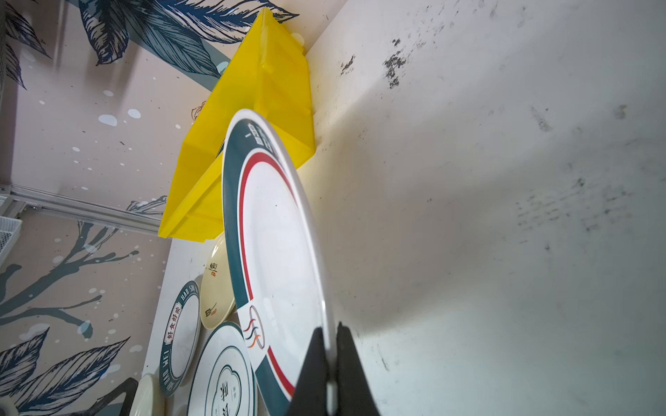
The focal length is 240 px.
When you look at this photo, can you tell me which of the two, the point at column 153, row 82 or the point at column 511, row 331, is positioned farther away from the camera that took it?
point at column 153, row 82
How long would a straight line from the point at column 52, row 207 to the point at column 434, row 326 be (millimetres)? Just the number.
976
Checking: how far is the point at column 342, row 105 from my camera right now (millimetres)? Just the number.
313
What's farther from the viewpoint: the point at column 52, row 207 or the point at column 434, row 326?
point at column 52, row 207
